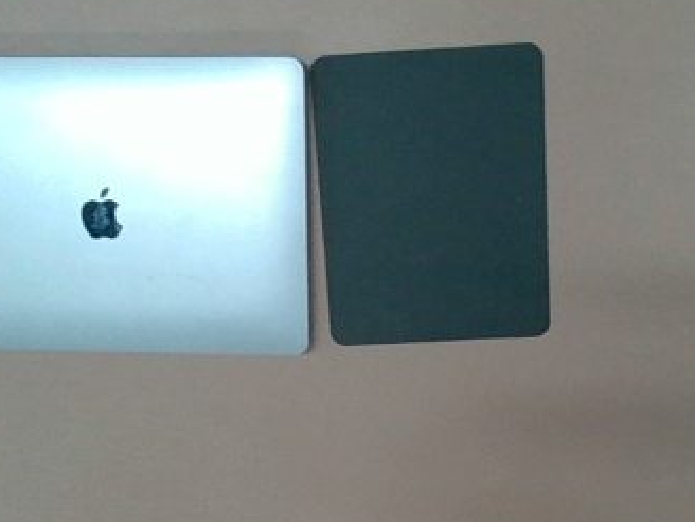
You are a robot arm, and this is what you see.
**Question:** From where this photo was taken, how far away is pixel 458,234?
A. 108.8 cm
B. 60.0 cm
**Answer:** B.

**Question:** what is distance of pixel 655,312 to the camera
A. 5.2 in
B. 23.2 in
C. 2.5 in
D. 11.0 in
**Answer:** B.

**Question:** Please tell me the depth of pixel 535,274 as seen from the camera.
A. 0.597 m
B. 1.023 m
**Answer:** A.

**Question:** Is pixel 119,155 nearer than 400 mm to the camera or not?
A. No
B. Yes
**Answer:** A.

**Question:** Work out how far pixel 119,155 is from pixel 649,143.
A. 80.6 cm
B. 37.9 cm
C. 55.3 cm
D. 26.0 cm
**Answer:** B.

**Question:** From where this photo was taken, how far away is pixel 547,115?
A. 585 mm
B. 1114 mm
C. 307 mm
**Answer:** A.

